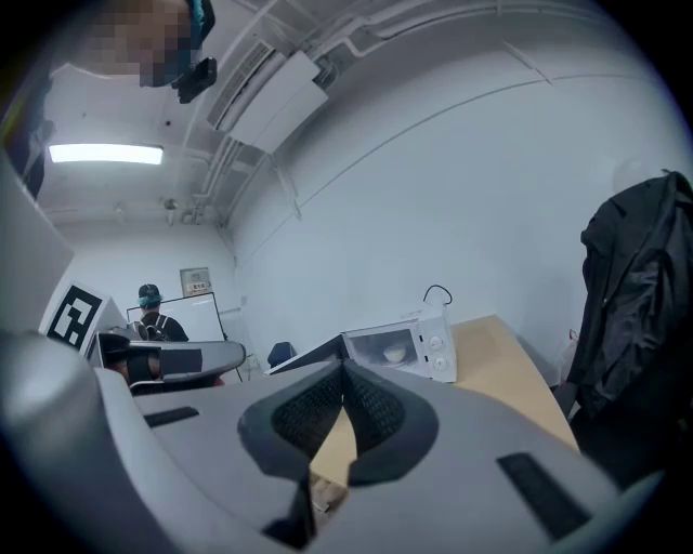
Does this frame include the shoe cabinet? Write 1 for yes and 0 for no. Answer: 0
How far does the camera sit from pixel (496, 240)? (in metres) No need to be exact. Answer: 0.71 m.
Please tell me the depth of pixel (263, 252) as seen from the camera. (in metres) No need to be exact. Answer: 1.83 m.
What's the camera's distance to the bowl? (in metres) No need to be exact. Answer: 0.60 m.
